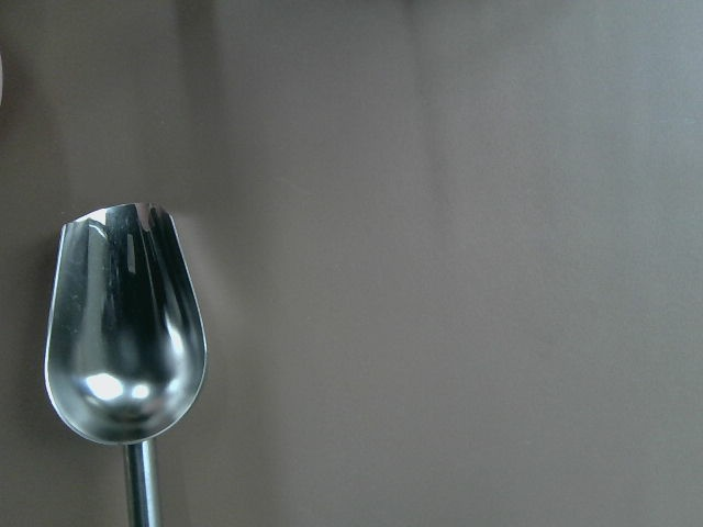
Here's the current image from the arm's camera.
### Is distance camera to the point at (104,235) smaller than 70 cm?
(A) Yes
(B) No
(A) Yes

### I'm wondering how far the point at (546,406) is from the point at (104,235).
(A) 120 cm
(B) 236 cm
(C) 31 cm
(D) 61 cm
(C) 31 cm

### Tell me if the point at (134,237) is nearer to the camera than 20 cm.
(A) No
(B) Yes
(A) No

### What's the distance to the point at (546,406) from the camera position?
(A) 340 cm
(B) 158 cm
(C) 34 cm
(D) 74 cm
(C) 34 cm

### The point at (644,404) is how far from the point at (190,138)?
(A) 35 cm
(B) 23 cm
(A) 35 cm

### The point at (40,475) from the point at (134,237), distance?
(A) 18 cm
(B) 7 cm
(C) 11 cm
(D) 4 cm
(A) 18 cm

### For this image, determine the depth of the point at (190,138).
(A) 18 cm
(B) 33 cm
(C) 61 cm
(B) 33 cm

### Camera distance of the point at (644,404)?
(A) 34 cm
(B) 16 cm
(A) 34 cm

